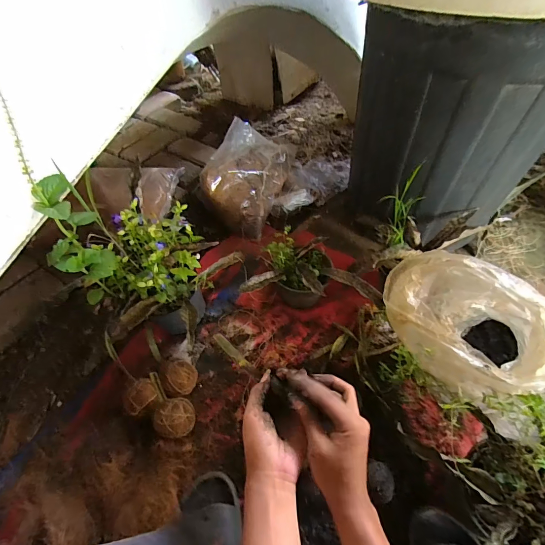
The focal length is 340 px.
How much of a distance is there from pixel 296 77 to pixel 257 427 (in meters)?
1.432

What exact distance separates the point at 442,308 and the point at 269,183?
592mm

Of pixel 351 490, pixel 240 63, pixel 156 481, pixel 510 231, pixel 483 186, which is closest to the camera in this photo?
pixel 351 490

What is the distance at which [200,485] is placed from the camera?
1.865 feet

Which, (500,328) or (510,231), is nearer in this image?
(500,328)

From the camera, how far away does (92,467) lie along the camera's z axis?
1.976 feet

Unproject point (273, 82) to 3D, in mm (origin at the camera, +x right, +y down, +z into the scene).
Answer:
(6, -748, 1332)

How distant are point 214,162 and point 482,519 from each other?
2.911ft

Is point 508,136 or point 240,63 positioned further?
point 240,63

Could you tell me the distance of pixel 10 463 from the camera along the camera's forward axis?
0.642 metres

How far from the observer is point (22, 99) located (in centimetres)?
45.6

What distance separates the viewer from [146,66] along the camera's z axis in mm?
608

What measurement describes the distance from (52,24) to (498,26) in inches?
26.25

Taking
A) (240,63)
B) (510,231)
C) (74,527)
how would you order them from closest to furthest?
(74,527) → (510,231) → (240,63)

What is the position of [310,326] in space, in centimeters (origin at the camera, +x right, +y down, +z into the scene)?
(8.6, 12.3, 77.0)

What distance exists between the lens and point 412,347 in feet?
1.825

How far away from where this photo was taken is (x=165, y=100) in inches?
54.84

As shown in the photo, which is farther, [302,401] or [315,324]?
[315,324]

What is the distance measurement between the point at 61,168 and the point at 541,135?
2.776ft

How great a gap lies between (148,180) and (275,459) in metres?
0.835

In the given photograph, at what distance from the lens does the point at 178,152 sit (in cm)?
117.1

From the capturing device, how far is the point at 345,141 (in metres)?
1.261

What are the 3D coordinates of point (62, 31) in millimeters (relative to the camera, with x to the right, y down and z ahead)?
(-330, -379, 533)
